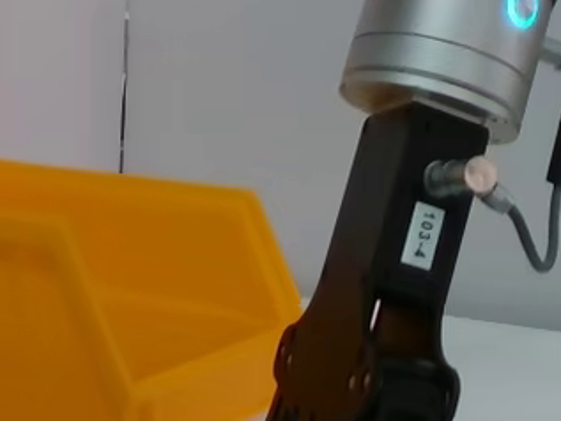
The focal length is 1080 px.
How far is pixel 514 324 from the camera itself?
32.79 inches

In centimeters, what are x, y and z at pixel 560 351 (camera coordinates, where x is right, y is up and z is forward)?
(18.7, -9.5, 71.9)

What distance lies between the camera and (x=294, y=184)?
87.1 cm

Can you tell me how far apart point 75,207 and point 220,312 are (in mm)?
100

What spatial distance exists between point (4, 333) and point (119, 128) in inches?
19.06

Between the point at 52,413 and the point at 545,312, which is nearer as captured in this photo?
the point at 52,413

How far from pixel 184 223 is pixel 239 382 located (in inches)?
3.86

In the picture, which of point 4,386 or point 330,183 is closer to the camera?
point 4,386

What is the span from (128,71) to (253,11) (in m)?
0.120

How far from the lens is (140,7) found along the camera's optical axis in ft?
2.923

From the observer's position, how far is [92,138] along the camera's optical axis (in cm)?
87.0

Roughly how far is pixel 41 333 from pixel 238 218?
127 mm

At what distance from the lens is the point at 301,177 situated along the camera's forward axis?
2.848 ft

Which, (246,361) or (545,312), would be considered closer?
(246,361)

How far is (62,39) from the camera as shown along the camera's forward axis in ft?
2.679

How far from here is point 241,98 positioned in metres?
0.875

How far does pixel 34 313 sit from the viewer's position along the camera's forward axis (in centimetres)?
42.5

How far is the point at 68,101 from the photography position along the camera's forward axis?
833mm

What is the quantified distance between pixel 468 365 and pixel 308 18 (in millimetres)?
319

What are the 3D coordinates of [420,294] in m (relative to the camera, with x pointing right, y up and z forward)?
(0.041, -0.025, 0.317)

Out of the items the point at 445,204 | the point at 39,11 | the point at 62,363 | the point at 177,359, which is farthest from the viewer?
the point at 39,11

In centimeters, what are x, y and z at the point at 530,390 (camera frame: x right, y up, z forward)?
(14.7, -10.6, 63.3)

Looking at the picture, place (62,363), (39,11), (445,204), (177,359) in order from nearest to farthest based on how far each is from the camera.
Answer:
(445,204) < (62,363) < (177,359) < (39,11)
